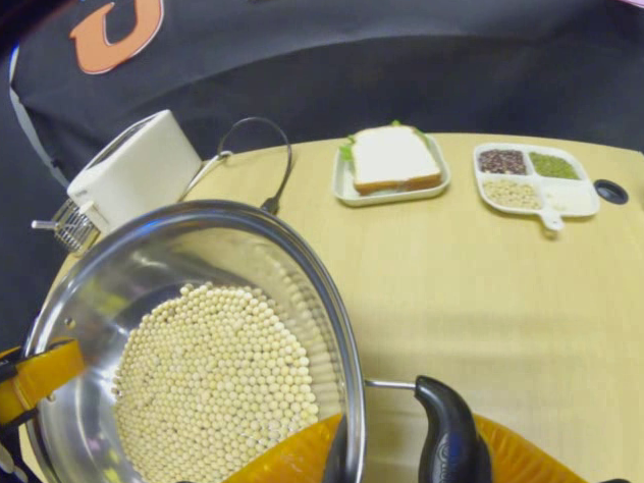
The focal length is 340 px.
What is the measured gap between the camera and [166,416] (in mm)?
195

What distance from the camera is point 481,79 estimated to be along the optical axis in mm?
493

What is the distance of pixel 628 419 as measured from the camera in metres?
0.143

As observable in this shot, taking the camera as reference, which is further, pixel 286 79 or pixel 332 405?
pixel 286 79

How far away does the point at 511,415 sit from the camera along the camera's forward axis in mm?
196

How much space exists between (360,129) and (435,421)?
64.0 centimetres

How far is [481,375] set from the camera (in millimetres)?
229

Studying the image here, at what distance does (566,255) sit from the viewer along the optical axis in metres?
0.283

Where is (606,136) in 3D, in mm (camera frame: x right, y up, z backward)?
(575, 299, -475)

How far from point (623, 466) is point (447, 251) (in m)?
0.306

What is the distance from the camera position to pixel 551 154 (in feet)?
1.279

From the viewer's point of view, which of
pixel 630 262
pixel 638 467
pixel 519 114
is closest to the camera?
pixel 638 467

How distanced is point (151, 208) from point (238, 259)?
344 mm

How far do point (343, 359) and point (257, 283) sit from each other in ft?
0.407

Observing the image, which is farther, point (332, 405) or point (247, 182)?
point (247, 182)

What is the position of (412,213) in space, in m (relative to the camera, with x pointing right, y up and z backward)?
(0.107, 0.040, -0.387)

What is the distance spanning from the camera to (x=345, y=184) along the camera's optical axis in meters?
0.446

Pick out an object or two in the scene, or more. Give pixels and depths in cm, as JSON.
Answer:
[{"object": "divided dish", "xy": [536, 181], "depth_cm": 35.2}, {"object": "sandwich plate", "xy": [391, 163], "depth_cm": 40.6}]
